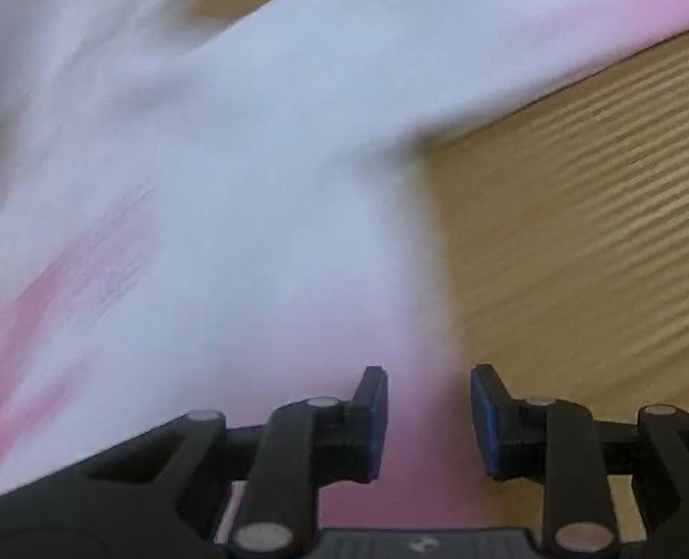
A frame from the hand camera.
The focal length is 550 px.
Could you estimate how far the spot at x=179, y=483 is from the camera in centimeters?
7.4 cm
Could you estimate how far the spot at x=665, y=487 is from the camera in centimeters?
6.8 cm
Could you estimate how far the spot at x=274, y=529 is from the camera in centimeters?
6.4 cm
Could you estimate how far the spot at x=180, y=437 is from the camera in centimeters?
9.3 cm
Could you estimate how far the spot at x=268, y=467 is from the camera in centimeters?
8.1 cm
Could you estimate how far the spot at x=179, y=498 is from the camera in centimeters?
7.1 cm
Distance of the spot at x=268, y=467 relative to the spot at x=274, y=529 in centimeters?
1.7 cm
